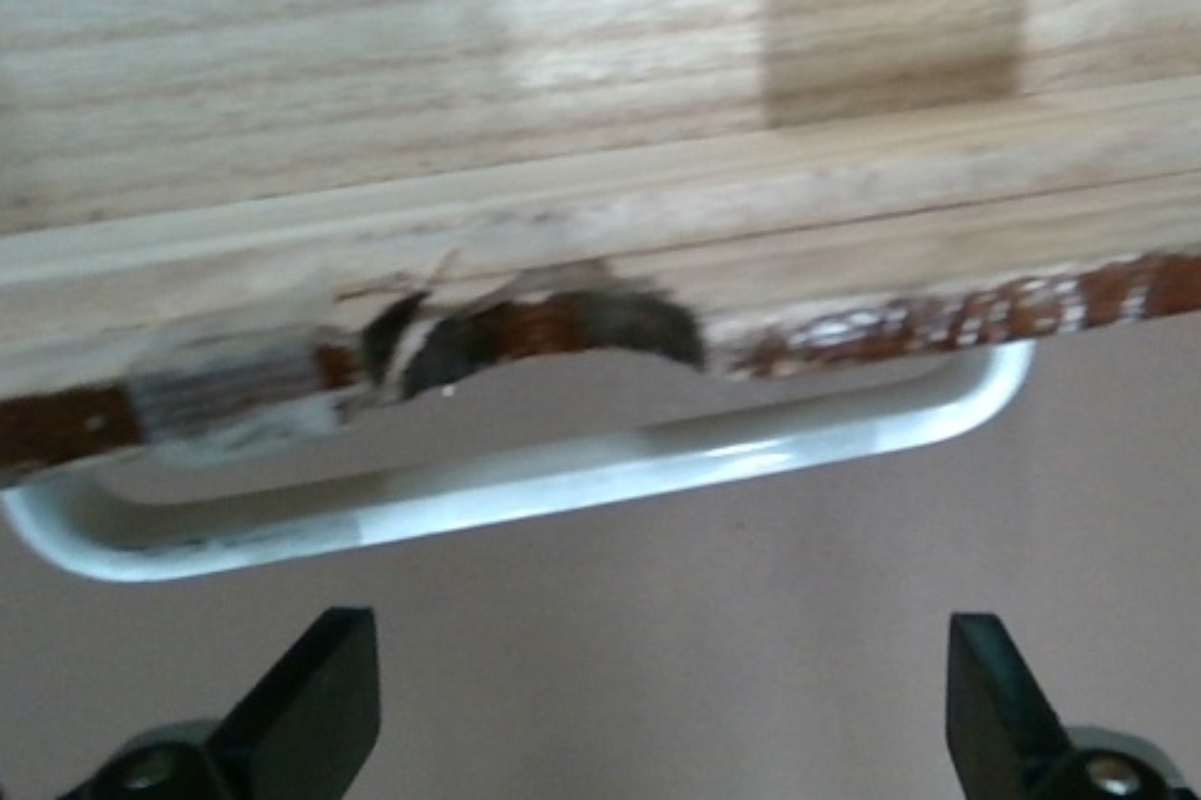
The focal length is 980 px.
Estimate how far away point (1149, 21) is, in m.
0.185
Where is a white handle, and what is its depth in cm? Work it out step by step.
Pixel: (99, 535)
Endpoints: (24, 540), (1005, 404)
Size in the image = √((1005 - 24)² + (540 - 404)²) = 990 px
True size ≈ 15.8 cm
Depth = focal length · true size / size in the image = 980 · 15.8 / 990 = 15.6 cm
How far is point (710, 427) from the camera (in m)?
0.163
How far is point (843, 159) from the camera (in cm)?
14.9
